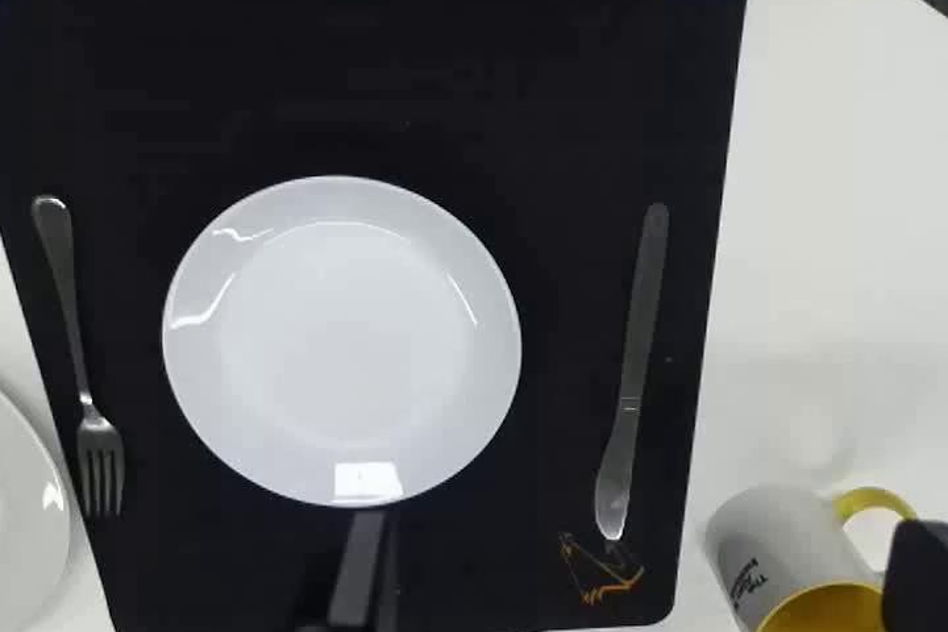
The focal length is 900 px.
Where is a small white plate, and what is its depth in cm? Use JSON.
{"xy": [342, 345], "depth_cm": 49.1}
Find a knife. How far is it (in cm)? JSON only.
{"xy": [636, 371], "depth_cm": 51.3}
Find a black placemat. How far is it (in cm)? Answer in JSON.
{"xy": [447, 83], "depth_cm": 43.1}
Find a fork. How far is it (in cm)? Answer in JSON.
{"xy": [74, 345], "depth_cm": 48.2}
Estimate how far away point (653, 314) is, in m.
0.49
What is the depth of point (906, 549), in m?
0.16
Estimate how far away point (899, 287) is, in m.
0.50
